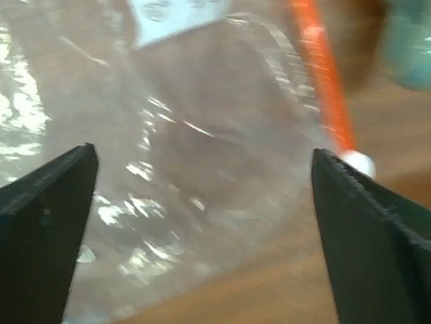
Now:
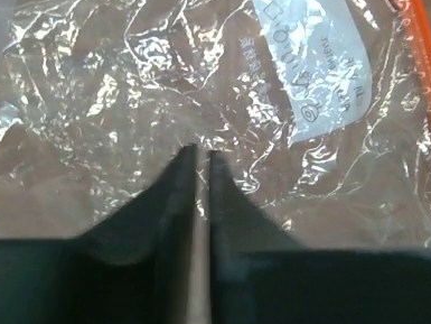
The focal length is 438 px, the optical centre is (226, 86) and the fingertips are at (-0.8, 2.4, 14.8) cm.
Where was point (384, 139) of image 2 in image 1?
[243, 37]
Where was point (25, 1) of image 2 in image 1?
out of view
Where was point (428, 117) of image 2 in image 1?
[283, 10]
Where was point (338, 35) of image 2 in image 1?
out of view
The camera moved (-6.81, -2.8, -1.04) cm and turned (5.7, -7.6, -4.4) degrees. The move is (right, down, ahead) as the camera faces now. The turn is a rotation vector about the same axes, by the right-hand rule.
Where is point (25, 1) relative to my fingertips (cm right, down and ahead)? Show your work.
Same point in image 1: out of view, so can't triangulate
Estimated depth ≈ 27.9 cm
Right of the camera ≈ -13.0 cm
Down from the camera ≈ -5.5 cm
From the fingertips = (right, down, depth) - fingertips = (-13.0, -5.5, 27.9) - (-0.8, 2.4, 14.8) = (-12.2, -7.9, 13.1) cm
Is that point where the fingertips would close? no
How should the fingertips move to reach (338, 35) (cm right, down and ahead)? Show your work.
Same point in image 1: out of view, so can't triangulate
Estimated depth ≈ 26.2 cm
Right of the camera = (x - centre x) × depth / focal length = (338 - 226) × 26.2 / 438 = 6.7 cm
Down from the camera = (y - centre y) × depth / focal length = (35 - 86) × 26.2 / 438 = -3.1 cm
From the fingertips = (right, down, depth) - fingertips = (6.7, -3.1, 26.2) - (-0.8, 2.4, 14.8) = (7.5, -5.5, 11.4) cm
Is that point where the fingertips would close? no
